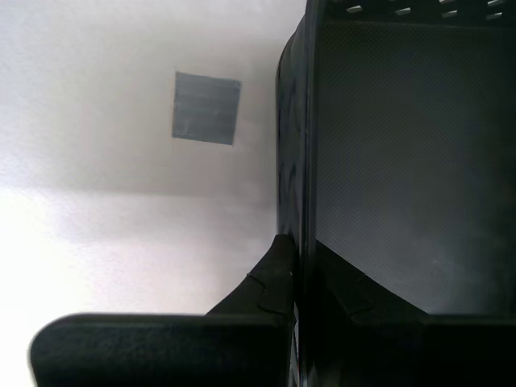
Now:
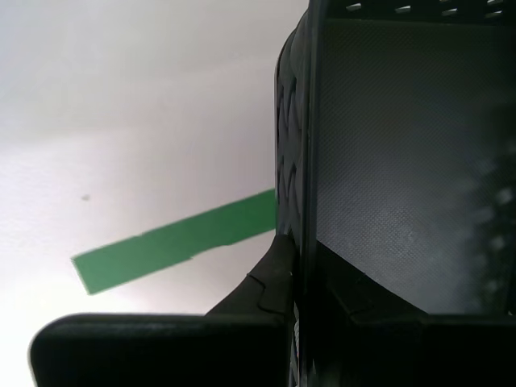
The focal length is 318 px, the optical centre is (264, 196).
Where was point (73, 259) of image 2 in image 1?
out of view
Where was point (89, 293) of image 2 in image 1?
out of view
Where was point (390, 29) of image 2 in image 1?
moved
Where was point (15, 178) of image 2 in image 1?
hidden
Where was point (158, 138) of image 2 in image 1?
hidden
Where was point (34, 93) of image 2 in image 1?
hidden
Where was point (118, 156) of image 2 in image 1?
hidden
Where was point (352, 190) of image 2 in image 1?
moved
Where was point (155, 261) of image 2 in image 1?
out of view
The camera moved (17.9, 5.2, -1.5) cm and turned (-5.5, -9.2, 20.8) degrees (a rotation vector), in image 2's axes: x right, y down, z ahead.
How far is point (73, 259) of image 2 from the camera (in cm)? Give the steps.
Same point in image 1: out of view, so can't triangulate
Depth by eye: about 17.7 cm
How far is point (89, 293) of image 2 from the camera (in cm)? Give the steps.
Same point in image 1: out of view, so can't triangulate
Depth by eye: about 18.3 cm
